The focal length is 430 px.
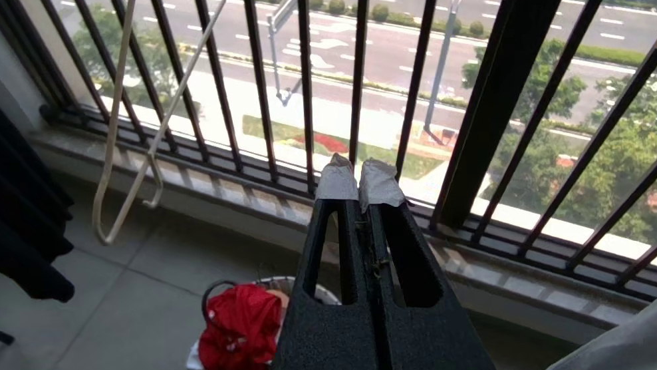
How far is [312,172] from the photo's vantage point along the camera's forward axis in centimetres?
126.0

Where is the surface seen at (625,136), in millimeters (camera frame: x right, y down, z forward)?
(579, -94, 853)

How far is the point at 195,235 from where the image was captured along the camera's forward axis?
5.189 feet

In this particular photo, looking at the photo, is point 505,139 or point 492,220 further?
point 492,220

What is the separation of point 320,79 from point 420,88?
0.764 feet

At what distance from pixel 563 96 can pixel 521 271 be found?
1.811 ft

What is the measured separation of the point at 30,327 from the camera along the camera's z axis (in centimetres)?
140.2

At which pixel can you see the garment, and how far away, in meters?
(239, 333), 0.965 meters

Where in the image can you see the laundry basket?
[318, 292]

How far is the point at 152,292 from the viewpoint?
4.803ft

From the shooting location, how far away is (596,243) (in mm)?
1070

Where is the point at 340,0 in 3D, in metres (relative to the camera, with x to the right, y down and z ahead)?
(0.022, -0.358, 0.844)

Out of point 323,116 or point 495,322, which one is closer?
point 323,116

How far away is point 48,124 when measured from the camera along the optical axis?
5.178 feet

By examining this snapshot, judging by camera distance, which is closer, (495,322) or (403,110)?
(403,110)

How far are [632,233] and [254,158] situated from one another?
3.430 ft

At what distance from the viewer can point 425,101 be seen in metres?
0.974

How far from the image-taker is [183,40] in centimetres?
108.5

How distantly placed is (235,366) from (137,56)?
0.841 meters
